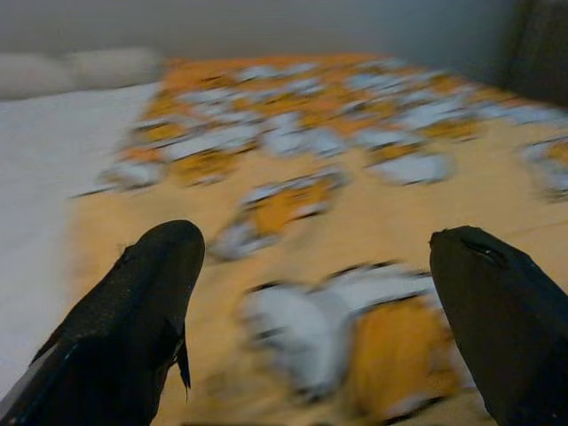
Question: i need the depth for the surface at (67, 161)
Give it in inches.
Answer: 26.3 in

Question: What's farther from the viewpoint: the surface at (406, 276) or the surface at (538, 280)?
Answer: the surface at (406, 276)

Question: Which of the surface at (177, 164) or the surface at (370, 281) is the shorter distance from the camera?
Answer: the surface at (370, 281)

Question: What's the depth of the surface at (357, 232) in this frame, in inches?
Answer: 16.3 in

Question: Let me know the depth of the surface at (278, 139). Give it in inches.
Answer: 26.6 in

